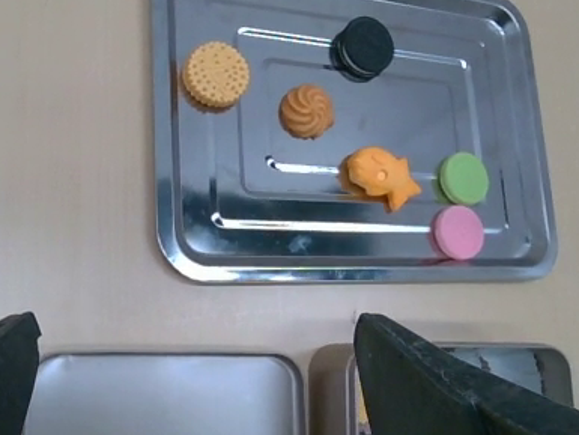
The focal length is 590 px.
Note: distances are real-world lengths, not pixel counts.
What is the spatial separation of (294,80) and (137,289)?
204mm

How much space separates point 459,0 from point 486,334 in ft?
0.950

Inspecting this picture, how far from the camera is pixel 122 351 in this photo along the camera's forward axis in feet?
1.175

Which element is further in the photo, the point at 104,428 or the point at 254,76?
the point at 254,76

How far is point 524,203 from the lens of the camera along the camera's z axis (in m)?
0.536

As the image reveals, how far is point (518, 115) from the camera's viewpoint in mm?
553

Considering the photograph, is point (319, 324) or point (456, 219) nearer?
point (319, 324)

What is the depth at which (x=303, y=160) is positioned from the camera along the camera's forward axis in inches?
17.84

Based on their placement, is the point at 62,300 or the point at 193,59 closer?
the point at 62,300

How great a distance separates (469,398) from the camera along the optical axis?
0.091 metres

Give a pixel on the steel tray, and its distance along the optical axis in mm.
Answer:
(187,214), 402 mm

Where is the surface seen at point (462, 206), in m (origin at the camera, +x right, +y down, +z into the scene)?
(0.139, -0.008, 0.499)

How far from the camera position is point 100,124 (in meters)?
0.391

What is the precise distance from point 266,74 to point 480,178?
0.199m

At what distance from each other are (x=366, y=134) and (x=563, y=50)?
0.250m

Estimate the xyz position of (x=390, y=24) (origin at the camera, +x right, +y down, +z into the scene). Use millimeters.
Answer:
(83, -161, 520)

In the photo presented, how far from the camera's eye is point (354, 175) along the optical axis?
1.509 feet

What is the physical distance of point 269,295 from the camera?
416 millimetres

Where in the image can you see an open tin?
(512,368)
